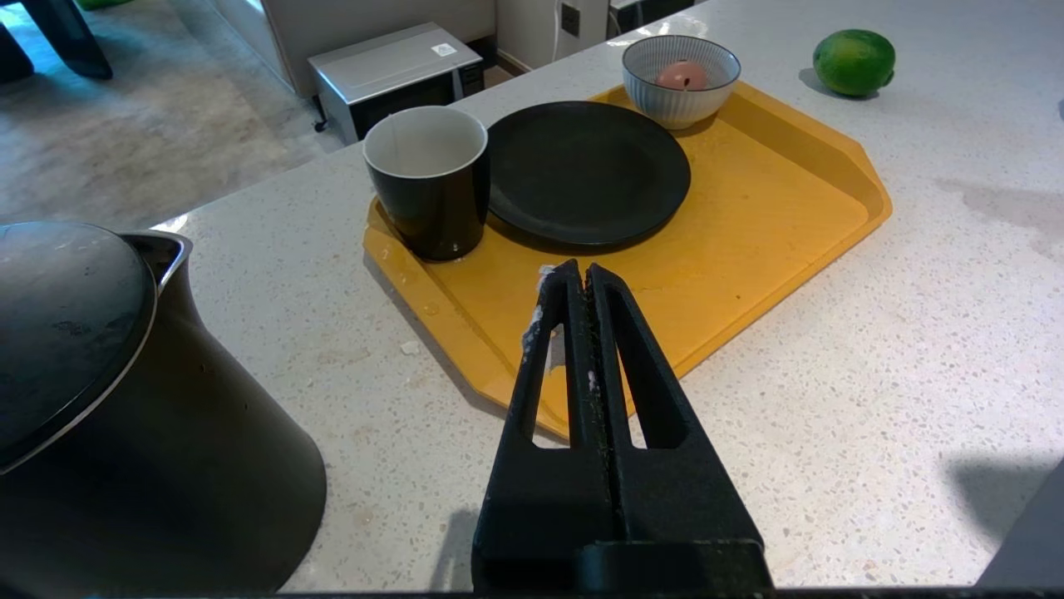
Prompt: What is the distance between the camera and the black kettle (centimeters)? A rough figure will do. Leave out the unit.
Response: 18

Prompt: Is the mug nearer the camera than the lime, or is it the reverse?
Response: mug

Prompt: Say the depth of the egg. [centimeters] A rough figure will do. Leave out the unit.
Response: 55

